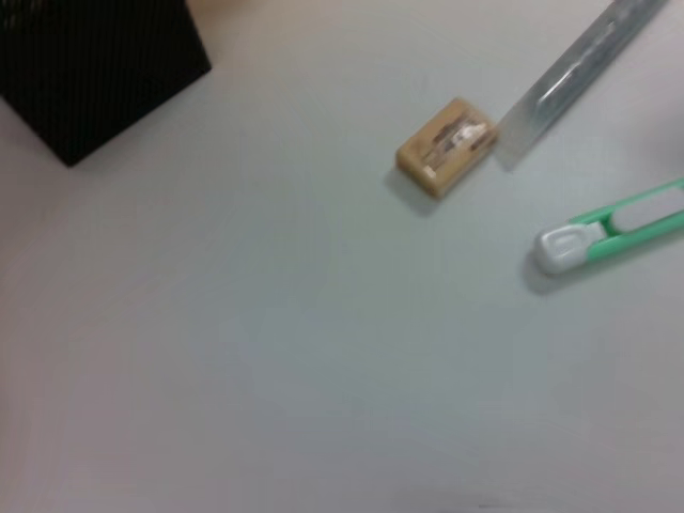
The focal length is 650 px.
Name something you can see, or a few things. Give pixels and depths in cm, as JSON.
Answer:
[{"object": "eraser", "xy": [448, 148], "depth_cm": 23.5}, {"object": "pen holder", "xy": [96, 64], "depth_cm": 22.9}]

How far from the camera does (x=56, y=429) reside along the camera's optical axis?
0.224 metres

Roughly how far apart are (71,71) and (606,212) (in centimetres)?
18.9

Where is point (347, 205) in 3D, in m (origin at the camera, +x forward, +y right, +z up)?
(0.244, 0.005, 0.020)

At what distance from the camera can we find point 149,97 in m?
0.256

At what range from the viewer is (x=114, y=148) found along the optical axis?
0.260 metres

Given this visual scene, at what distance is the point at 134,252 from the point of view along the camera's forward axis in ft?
0.800

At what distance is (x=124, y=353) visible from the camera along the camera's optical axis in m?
0.231

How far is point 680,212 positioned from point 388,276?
0.101 metres

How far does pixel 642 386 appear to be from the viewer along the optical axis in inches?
8.41

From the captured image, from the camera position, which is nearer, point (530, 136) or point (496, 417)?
point (496, 417)

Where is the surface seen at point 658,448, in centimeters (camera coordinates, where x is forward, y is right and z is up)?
(20.7, 10.2, -6.0)

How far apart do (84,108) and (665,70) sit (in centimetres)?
21.9

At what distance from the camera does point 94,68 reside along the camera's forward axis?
0.754 ft

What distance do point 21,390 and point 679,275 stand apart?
230 millimetres

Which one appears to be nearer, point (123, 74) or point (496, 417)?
point (496, 417)

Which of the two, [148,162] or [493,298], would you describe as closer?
[493,298]

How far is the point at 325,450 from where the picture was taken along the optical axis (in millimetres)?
214
